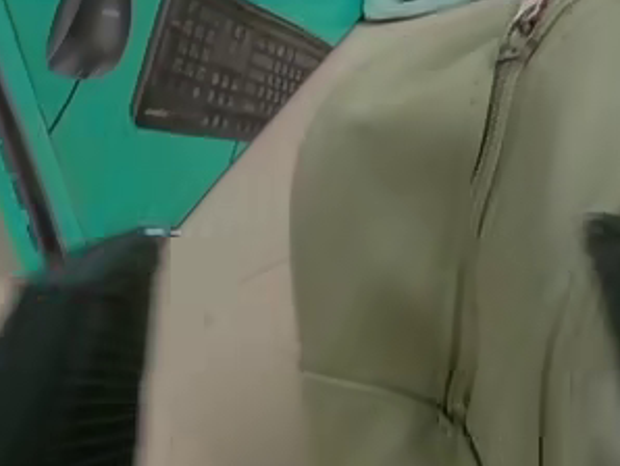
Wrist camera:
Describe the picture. A close-up of an olive-green and beige fabric item with a zipper lies on a green surface near a black keyboard and mouse, with dark gripper parts at the edges.
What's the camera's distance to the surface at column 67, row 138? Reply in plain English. The estimated depth of the surface at column 67, row 138 from the camera is 33.5 cm.
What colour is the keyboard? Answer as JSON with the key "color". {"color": "black"}
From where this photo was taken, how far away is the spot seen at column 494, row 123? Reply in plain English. The estimated depth of the spot seen at column 494, row 123 from the camera is 16.6 cm.
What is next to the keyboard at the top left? a computer mouse
